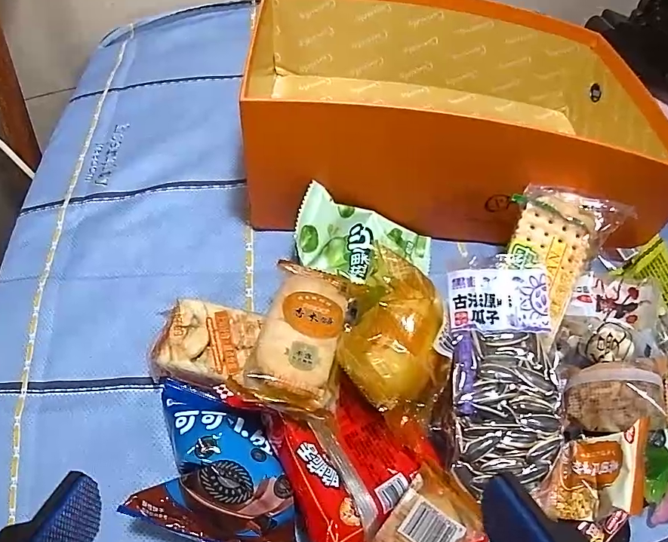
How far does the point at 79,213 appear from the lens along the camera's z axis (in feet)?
1.086

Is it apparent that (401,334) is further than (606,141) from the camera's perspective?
No

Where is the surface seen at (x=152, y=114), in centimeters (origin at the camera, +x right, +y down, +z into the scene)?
(-16.6, -15.4, 40.2)

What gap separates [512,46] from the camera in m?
0.404

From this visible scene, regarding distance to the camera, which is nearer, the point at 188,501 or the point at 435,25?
the point at 188,501

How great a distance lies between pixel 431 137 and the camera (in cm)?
25.7

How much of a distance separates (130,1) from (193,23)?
88mm

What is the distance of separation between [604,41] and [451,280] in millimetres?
334

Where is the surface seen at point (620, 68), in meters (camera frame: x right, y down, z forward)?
(0.271, -0.202, 0.349)

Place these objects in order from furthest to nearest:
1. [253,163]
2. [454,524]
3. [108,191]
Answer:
[108,191]
[253,163]
[454,524]

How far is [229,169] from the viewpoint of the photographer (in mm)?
363

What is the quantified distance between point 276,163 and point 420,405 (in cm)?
16.2

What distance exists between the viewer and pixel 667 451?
0.211 metres

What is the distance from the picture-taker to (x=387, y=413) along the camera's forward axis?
0.679 ft

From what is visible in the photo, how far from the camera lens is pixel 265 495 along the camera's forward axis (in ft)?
0.627

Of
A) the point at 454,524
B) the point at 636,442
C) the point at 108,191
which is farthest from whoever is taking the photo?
the point at 108,191

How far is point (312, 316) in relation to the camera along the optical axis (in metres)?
0.224

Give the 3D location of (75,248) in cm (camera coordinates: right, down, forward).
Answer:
(-19.3, -2.3, 31.2)

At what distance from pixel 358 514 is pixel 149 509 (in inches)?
3.92

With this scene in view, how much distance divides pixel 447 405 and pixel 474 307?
0.056 metres

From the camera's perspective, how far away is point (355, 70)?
17.28 inches

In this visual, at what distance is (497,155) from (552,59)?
0.814 ft
